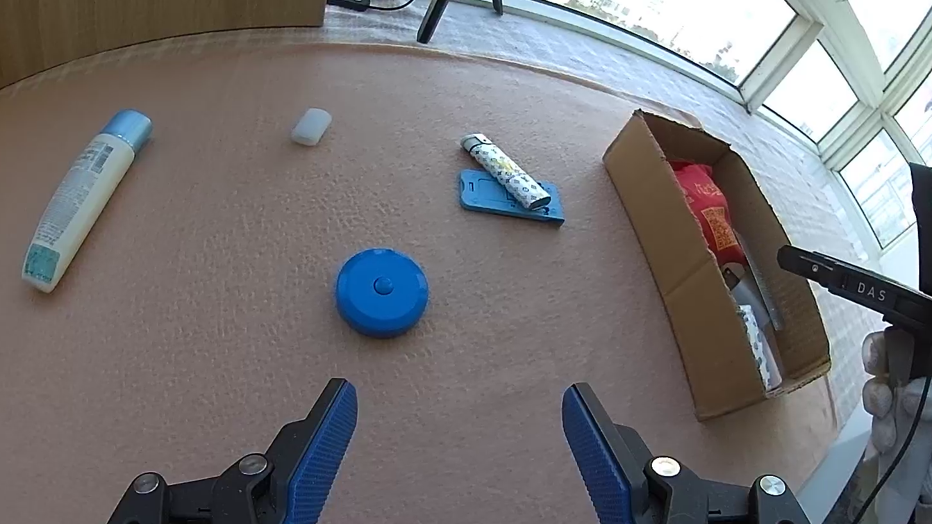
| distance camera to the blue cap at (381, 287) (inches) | 8 |
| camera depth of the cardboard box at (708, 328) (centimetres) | 23 |
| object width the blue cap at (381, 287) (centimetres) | 5 |
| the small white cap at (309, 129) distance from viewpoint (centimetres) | 25 |
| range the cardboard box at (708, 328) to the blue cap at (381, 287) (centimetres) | 22 |
